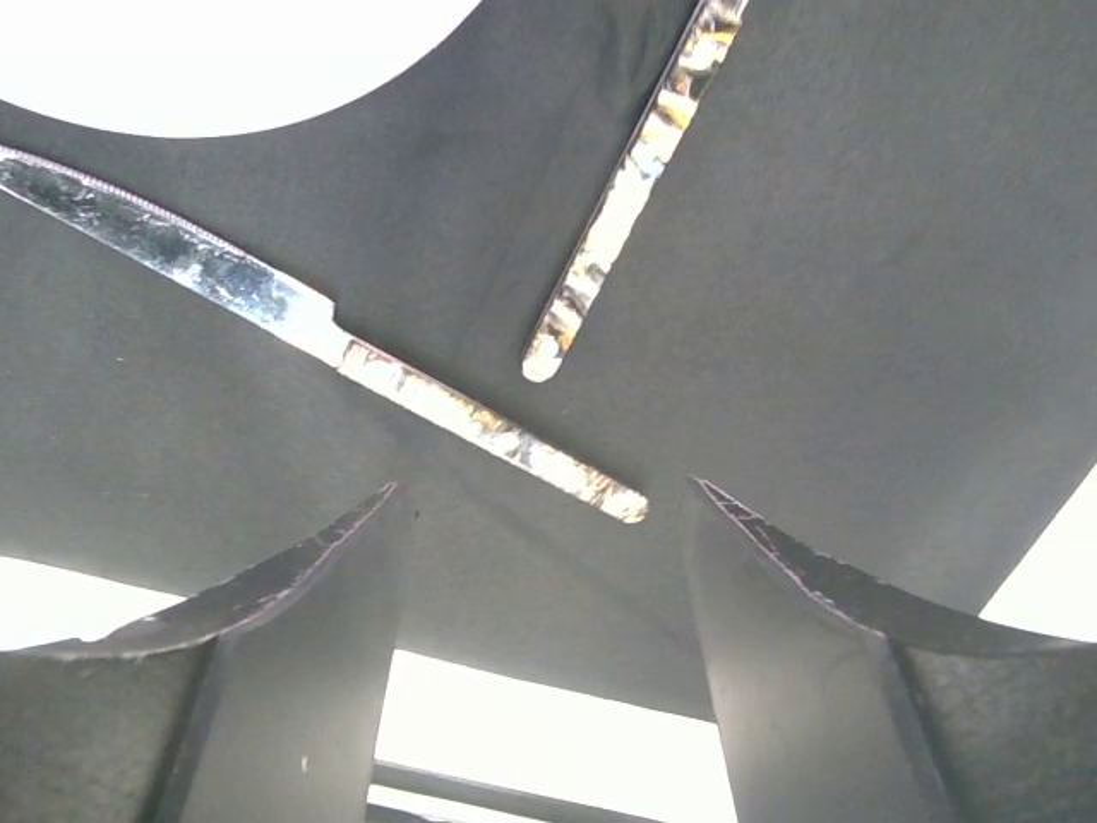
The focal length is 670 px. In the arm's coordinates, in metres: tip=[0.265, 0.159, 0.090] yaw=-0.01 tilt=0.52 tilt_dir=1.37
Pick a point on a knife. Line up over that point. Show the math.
Knife: at (112, 215)
Going straight down, the gripper lands at: (522, 393)
Offset right in the picture ≈ -0.114 m
Offset up in the picture ≈ 0.058 m
Picture right, in the arm's axes = (cos(yaw), sin(yaw)) = (cos(-0.01), sin(-0.01)) = (1.000, -0.010)
Picture up, in the arm's axes = (-sin(yaw), cos(yaw)) = (0.010, 1.000)
Move = offset right × picture right + offset up × picture up = -0.114 × (1.000, -0.010) + 0.058 × (0.010, 1.000) = (-0.113, 0.059) m
Goal = tip + move = (0.265, 0.159) + (-0.113, 0.059) = (0.152, 0.218) m
Distance to move = √((-0.113)² + 0.059²) = 0.127 m
Already lined up (within 0.02 m)? 0.127 ≥ 0.02, so no
